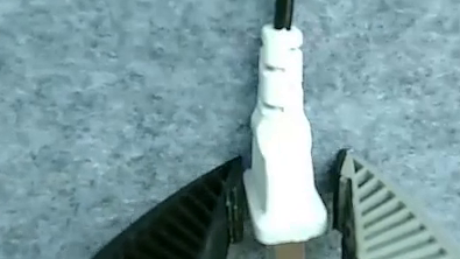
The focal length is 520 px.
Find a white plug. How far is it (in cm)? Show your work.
Position in the image: (285, 204)
Opposite edges: (262, 29), (291, 241)
Size in pixels = sqrt((291 - 262)^2 + (241 - 29)^2) = 214 px
Actual size ≈ 4.4 cm
Distance = focal length * actual size / size in pixels = 520 * 4.4 / 214 = 10.7 cm
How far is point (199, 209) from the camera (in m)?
0.107
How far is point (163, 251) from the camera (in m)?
0.096
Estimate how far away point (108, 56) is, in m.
0.100
